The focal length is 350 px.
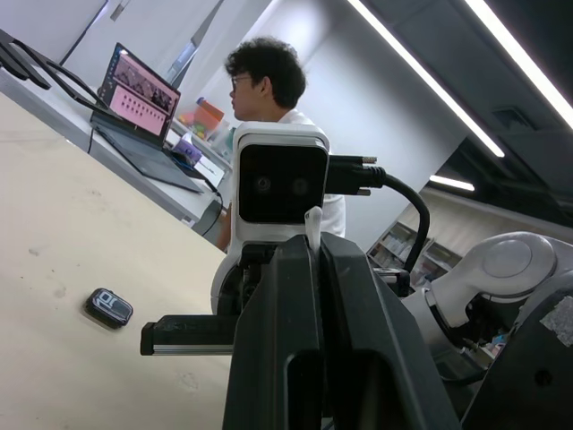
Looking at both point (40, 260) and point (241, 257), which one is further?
point (40, 260)

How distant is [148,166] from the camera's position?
3.155 feet

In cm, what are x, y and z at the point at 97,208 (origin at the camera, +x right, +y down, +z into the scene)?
(-24.8, -0.8, 46.2)

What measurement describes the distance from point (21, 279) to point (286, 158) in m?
0.245

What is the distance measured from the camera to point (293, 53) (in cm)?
101.0

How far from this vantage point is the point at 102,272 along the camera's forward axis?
0.350 metres

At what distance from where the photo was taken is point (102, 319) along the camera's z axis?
0.977 ft

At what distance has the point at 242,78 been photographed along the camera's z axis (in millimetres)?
1012

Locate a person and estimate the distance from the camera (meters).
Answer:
(269,85), 1.008 meters

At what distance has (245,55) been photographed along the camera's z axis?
39.23 inches

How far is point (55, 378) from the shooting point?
0.742ft

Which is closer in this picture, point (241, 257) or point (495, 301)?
point (241, 257)

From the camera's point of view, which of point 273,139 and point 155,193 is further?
point 155,193

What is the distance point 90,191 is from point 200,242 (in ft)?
0.692

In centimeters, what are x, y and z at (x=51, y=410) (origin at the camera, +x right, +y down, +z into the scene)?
(-13.9, 11.6, 20.7)

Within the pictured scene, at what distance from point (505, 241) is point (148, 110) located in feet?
3.728

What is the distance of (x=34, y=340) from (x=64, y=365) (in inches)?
1.05

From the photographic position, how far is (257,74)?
1.001m
